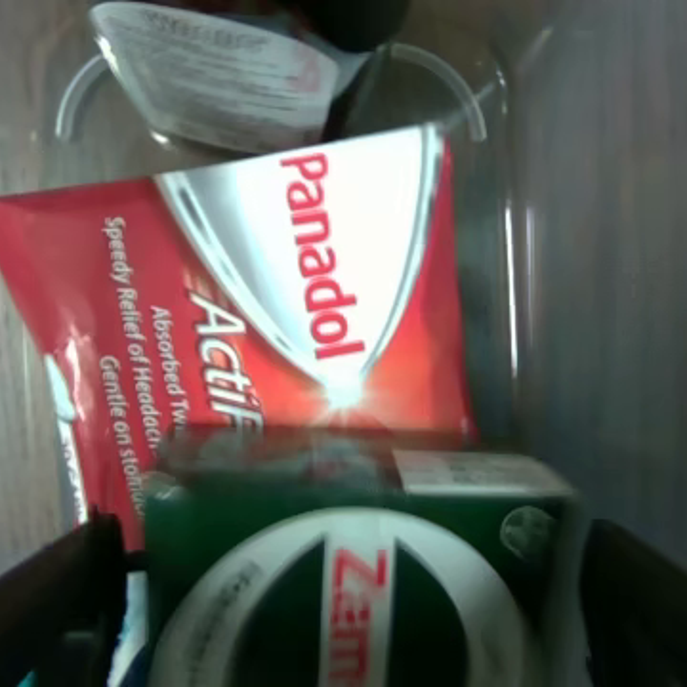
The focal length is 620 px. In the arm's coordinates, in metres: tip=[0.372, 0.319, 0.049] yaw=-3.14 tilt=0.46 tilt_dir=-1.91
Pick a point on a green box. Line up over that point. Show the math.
Green box: pixel (359, 525)
Where the gripper would land: (351, 568)
Gap right in the image ~ -0.002 m
Gap up in the image ~ 0.012 m
Image right, in the arm's axes = (cos(yaw), sin(yaw)) = (cos(-3.14), sin(-3.14)) = (-1.000, -0.002)
Image up, in the arm's axes = (-sin(yaw), cos(yaw)) = (0.002, -1.000)
Move = gap right * image right + gap up * image up = -0.002 * (-1.000, -0.002) + 0.012 * (0.002, -1.000) = (0.002, -0.012) m
Target = tip + move = (0.372, 0.319) + (0.002, -0.012) = (0.374, 0.307) m
Distance to move = sqrt(0.002**2 + (-0.012)**2) = 0.012 m
Already lined up (within 0.02 m)? 0.012 < 0.02, so yes
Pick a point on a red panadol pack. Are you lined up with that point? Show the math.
Red panadol pack: pixel (300, 287)
Where the gripper would land: (351, 568)
Gap right in the image ~ -0.007 m
Gap up in the image ~ 0.043 m
Image right, in the arm's axes = (cos(yaw), sin(yaw)) = (cos(-3.14), sin(-3.14)) = (-1.000, -0.002)
Image up, in the arm's axes = (-sin(yaw), cos(yaw)) = (0.002, -1.000)
Move = gap right * image right + gap up * image up = -0.007 * (-1.000, -0.002) + 0.043 * (0.002, -1.000) = (0.007, -0.043) m
Target = tip + move = (0.372, 0.319) + (0.007, -0.043) = (0.379, 0.276) m
Distance to move = sqrt(0.007**2 + (-0.043)**2) = 0.044 m
Lined up (within 0.02 m)? 0.044 >= 0.02, so no
